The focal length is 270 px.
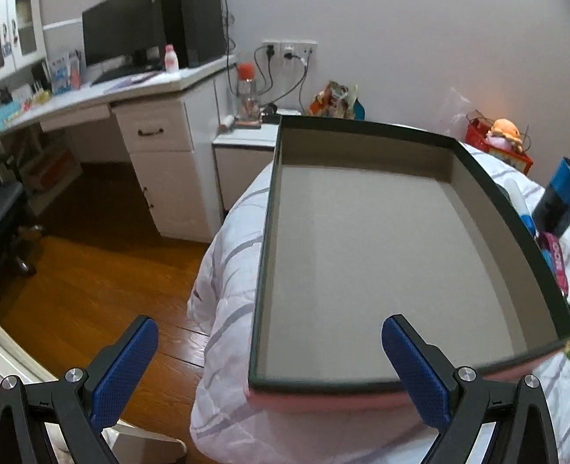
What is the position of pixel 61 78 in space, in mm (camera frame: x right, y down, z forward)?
(-1407, -1014, 1059)

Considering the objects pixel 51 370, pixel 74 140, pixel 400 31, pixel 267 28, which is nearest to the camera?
pixel 51 370

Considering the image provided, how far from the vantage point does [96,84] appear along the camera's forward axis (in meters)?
0.933

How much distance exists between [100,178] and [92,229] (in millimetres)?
592

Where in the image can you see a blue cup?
(563, 203)

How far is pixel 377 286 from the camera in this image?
192 mm

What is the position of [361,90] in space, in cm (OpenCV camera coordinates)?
(34.7, -63.0, 105.3)

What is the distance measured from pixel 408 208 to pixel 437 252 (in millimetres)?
61

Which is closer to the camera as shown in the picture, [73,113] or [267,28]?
[73,113]

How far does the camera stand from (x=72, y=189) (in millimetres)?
1531

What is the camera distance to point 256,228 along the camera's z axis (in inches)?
9.22

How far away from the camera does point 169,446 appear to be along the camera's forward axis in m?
0.484

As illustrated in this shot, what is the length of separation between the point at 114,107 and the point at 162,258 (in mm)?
672

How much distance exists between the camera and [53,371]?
25.91 inches

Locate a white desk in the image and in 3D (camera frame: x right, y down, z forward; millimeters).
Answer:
(161, 126), at (-405, -353, 783)

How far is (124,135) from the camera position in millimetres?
811

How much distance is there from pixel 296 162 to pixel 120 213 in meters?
1.380

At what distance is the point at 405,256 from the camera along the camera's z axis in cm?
21.4

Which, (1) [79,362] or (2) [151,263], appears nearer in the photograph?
(1) [79,362]
